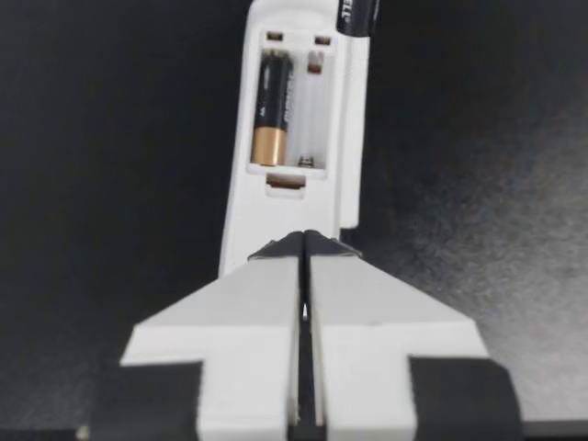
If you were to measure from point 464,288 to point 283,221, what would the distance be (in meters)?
0.08

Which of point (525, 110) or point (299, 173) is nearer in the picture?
point (299, 173)

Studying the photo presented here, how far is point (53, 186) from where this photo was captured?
248 mm

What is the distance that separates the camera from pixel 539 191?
0.25 m

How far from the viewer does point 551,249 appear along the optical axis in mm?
247

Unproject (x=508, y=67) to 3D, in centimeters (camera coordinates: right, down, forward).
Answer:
(8.8, -6.8, 26.3)

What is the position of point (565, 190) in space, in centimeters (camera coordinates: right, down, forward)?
(10.9, -1.2, 25.2)

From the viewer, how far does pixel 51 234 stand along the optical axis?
0.24 m

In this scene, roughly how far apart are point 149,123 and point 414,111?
0.12 metres

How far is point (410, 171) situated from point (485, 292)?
2.35 inches

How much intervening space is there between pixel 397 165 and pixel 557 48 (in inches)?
3.68

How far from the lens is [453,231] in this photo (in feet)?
0.81

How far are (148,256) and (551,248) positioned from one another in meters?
0.17

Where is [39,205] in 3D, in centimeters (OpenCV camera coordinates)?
(-11.5, -0.5, 24.6)

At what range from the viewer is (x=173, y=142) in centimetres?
25.2

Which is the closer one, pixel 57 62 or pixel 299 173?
pixel 299 173

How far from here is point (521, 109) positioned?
0.26 meters

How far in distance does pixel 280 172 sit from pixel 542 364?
13.1 cm

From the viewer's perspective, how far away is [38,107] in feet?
0.84

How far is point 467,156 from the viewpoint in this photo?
25.4cm
